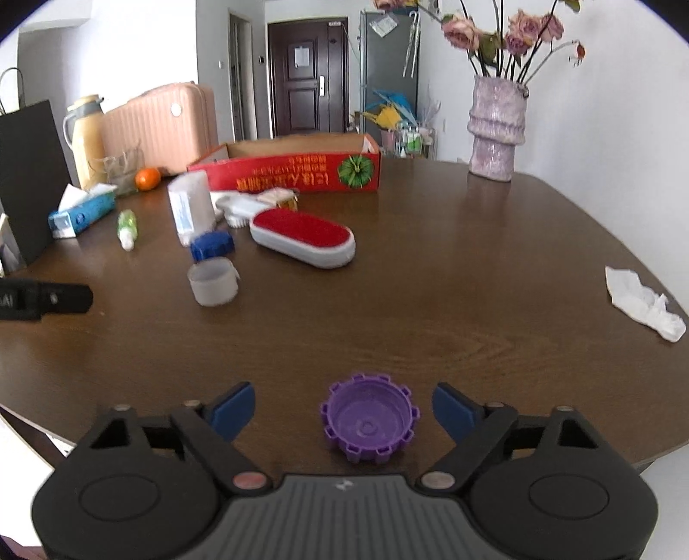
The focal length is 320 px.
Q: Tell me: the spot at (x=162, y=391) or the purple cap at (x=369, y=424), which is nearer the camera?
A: That would be the purple cap at (x=369, y=424).
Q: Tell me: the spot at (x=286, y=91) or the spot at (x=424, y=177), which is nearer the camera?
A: That would be the spot at (x=424, y=177).
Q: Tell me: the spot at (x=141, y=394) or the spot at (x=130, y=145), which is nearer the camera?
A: That would be the spot at (x=141, y=394).
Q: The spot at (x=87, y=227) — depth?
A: 0.483 m, roughly.
